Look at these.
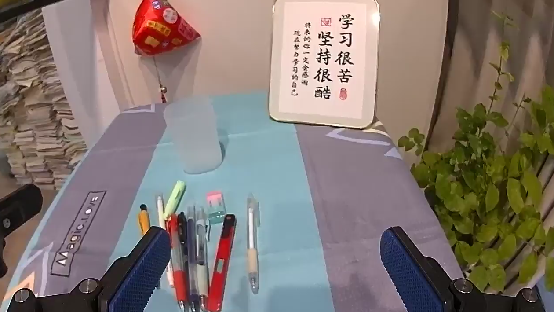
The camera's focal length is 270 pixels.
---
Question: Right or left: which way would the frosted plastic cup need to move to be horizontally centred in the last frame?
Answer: Right

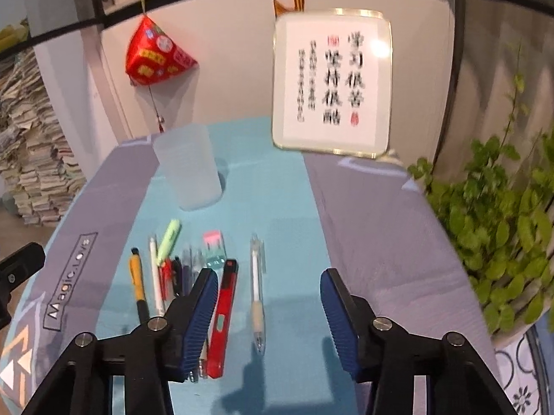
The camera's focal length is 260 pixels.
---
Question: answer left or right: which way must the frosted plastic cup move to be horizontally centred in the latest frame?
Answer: Right

